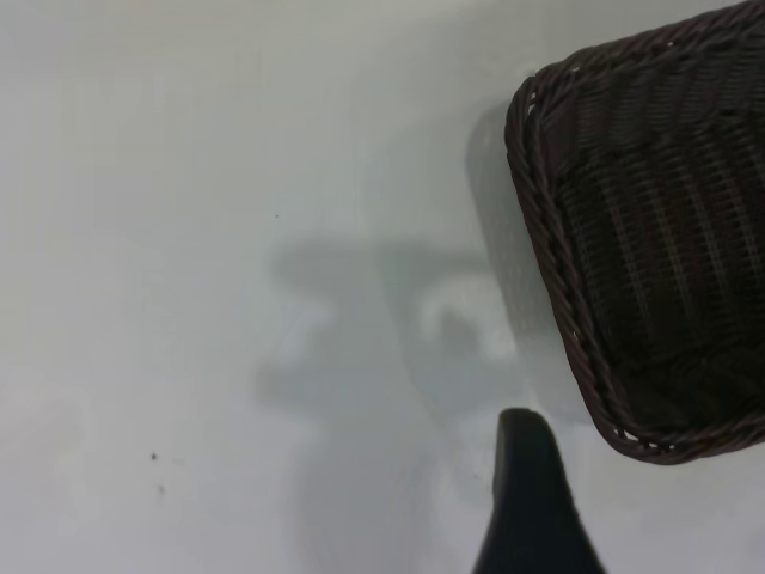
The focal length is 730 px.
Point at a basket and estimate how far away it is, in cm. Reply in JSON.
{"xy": [644, 217], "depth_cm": 44.1}
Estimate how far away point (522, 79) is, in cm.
45.1
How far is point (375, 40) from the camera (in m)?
0.451
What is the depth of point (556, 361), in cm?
44.8
